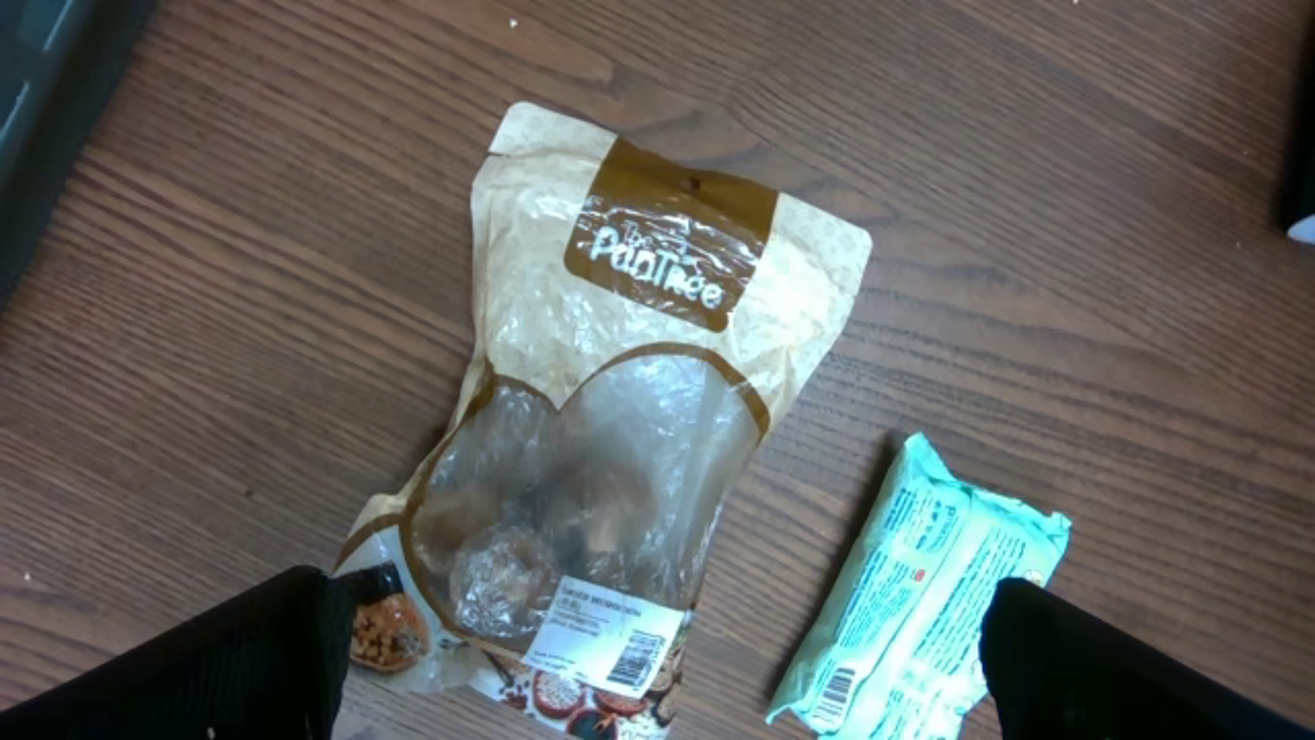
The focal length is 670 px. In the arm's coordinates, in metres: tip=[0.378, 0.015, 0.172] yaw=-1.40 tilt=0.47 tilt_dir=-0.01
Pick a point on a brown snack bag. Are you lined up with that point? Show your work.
Brown snack bag: pixel (668, 278)
Going straight down, the gripper lands at: (619, 466)
Gap right in the image ≈ 0.018 m
Gap up in the image ≈ 0.070 m
Image right, in the arm's axes = (cos(yaw), sin(yaw)) = (cos(-1.40), sin(-1.40)) = (0.170, -0.985)
Image up, in the arm's axes = (-sin(yaw), cos(yaw)) = (0.985, 0.170)
Move = gap right × image right + gap up × image up = 0.018 × (0.170, -0.985) + 0.070 × (0.985, 0.170) = (0.072, -0.006) m
New position = tip + move = (0.378, 0.015) + (0.072, -0.006) = (0.450, 0.009) m
Length of the move = √(0.072² + (-0.006)²) = 0.072 m
Lined up (within 0.02 m)? 0.072 ≥ 0.02, so no
